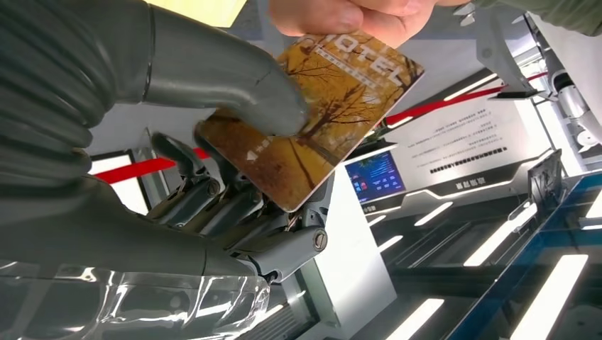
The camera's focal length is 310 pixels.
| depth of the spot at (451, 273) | 3.52 metres |
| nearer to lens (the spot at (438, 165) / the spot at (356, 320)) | The spot at (356, 320) |
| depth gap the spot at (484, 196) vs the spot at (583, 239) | 2.60 metres |
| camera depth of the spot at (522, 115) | 5.62 metres |
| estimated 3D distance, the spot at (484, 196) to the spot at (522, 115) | 1.66 metres |
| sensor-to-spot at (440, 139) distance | 6.33 metres |
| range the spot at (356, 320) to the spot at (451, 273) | 1.25 metres |
